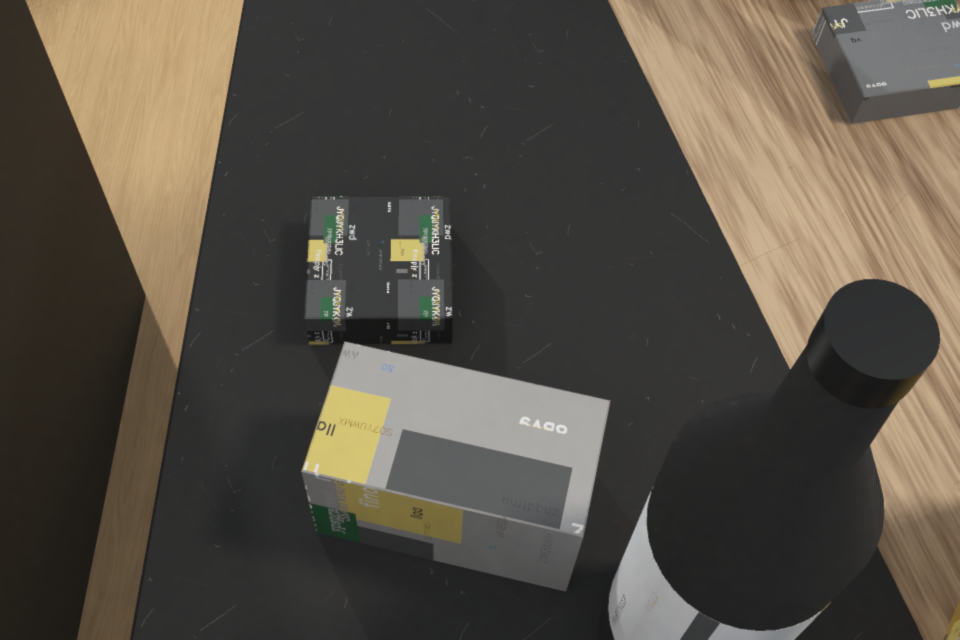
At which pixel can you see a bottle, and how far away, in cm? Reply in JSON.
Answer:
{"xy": [775, 485], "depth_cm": 36.5}

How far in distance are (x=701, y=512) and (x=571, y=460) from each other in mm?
142

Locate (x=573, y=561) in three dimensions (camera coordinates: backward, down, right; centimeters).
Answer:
(-54.2, 10.9, 4.2)

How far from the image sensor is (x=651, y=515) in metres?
0.43

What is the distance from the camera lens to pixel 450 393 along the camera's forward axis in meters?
0.54

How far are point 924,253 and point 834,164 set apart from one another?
0.07m

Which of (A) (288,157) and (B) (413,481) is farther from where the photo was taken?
(A) (288,157)

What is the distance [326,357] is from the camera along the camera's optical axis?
0.64 m

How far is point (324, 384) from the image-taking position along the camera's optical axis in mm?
632

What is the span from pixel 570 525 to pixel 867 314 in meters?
0.23

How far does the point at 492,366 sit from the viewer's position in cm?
64.1

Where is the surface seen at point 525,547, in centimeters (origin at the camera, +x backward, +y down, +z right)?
(-54.0, 10.2, 2.0)

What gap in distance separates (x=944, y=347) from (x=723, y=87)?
0.21 m

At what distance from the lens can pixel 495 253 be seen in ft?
2.22

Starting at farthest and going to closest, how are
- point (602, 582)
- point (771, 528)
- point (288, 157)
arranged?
point (288, 157)
point (602, 582)
point (771, 528)

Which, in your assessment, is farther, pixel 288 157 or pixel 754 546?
pixel 288 157

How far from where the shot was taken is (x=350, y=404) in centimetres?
53.9

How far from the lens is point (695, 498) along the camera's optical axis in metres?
0.39
